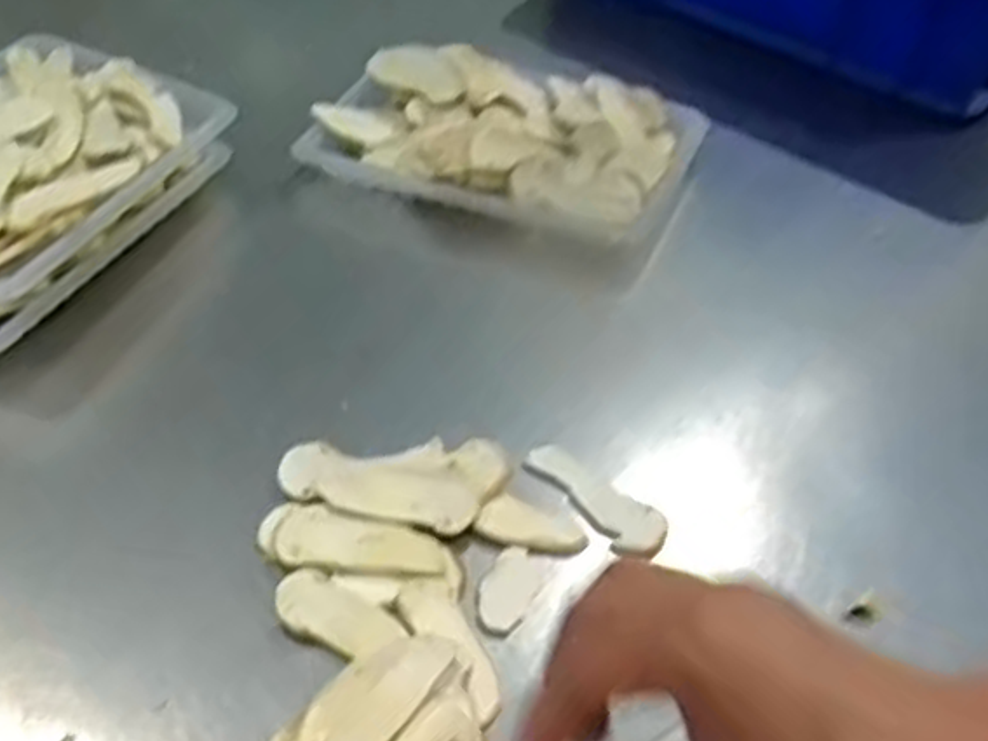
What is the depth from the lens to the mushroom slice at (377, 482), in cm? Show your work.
Edge pixels: (282, 457), (480, 503)
Real size across the view ≈ 8.6 cm
Size in the image = √((480 - 282)² + (503 - 457)²) = 203 px
Focal length ≈ 1110 px
Depth = focal length · real size / size in the image = 1110 · 8.6 / 203 = 47.0 cm
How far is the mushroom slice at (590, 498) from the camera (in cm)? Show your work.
Edge pixels: (525, 458), (661, 546)
Real size across the view ≈ 7.0 cm
Size in the image = √((661 - 525)² + (546 - 458)²) = 162 px
Depth = focal length · real size / size in the image = 1110 · 7.0 / 162 = 48.0 cm
